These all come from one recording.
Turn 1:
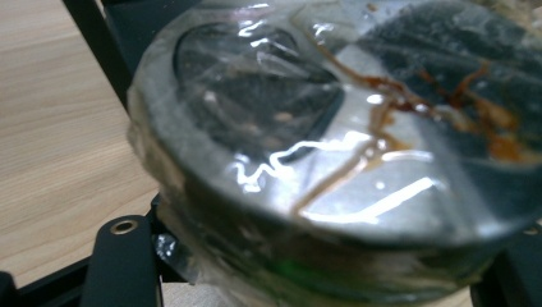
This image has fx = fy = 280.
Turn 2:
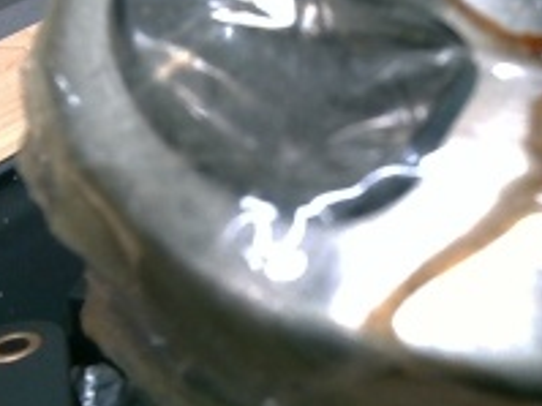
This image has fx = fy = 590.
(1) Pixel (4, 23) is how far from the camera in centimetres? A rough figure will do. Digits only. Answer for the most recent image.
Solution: 138
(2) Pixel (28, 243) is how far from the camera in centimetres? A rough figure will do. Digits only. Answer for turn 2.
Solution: 22
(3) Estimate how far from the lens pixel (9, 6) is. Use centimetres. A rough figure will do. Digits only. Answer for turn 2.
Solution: 142
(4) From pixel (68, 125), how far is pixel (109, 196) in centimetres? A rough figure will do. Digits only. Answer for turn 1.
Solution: 7
